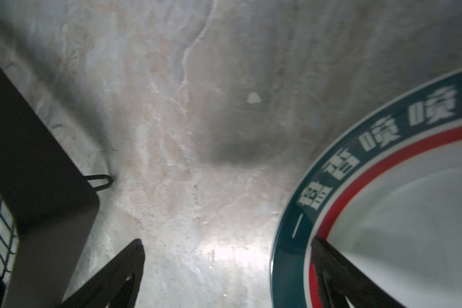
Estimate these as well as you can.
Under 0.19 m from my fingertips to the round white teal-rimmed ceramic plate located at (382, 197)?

Yes

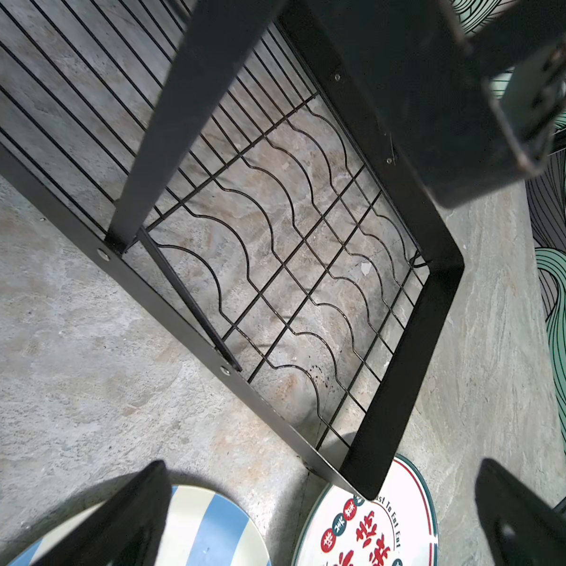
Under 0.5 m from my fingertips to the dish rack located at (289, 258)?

Yes

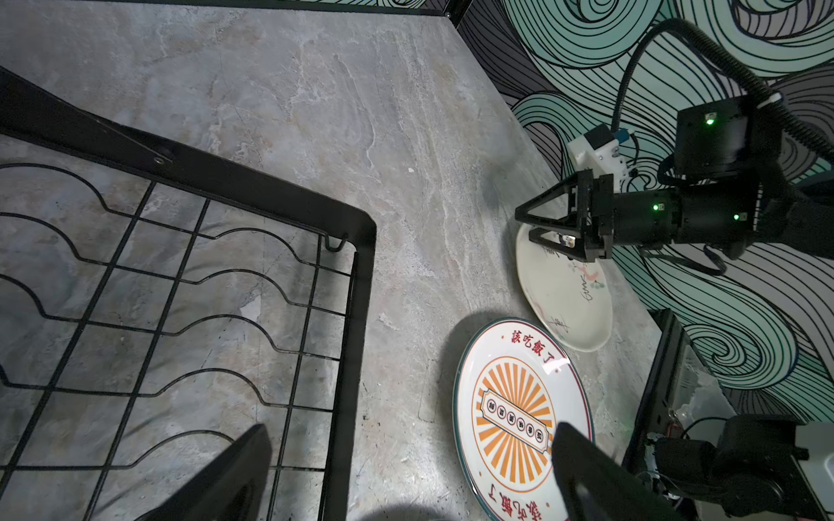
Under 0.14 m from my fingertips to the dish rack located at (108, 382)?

No

